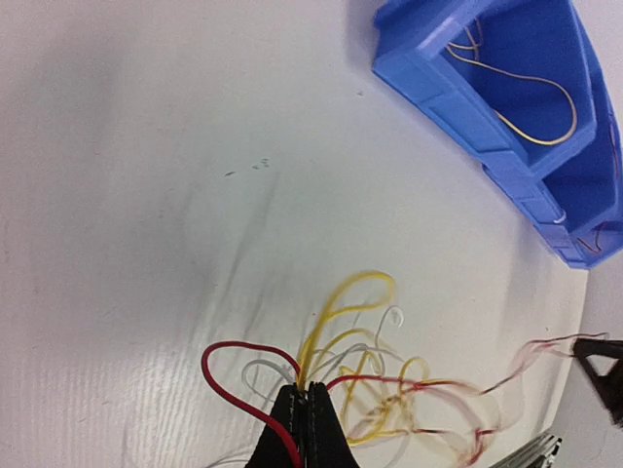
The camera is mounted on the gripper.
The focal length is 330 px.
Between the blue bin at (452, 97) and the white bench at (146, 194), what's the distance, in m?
About 0.176 m.
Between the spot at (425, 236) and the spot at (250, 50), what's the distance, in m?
About 0.171 m.
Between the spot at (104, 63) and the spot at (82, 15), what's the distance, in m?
About 0.033 m.
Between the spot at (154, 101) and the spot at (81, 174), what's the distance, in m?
About 0.047 m.
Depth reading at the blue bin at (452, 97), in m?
About 0.175 m.
